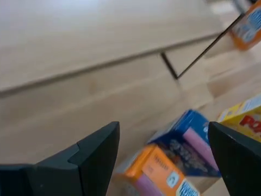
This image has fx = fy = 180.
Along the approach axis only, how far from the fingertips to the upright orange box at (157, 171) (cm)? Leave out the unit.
3.5
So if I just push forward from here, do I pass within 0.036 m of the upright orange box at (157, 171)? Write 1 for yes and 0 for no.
0
